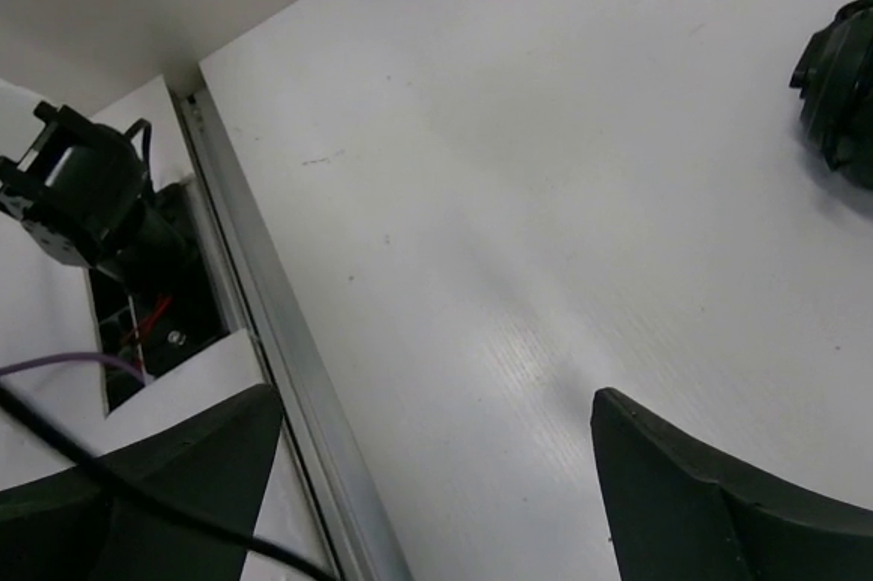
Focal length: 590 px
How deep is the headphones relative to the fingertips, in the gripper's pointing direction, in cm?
21.3
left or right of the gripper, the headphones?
right
